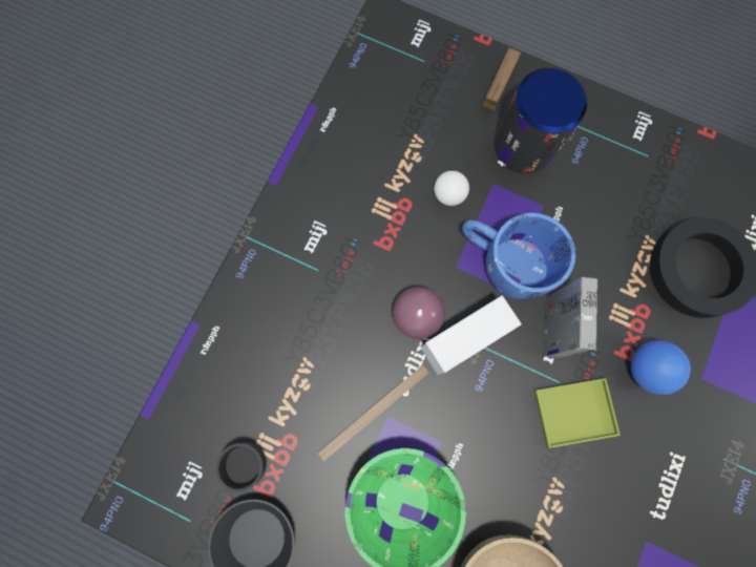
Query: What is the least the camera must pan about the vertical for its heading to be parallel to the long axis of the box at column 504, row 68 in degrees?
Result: Around 22°.
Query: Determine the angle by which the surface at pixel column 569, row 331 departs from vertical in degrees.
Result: Around 0°.
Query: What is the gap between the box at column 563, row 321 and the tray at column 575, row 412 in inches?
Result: Around 1.2 inches.
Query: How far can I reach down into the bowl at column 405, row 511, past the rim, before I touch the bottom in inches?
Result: Around 2.0 inches.
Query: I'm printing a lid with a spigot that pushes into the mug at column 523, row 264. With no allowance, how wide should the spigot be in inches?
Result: Around 3.0 inches.
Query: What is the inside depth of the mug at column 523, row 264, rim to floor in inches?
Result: Around 2.6 inches.
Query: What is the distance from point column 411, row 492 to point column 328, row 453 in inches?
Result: Around 3.8 inches.
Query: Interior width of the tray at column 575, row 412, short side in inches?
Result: Around 2.3 inches.
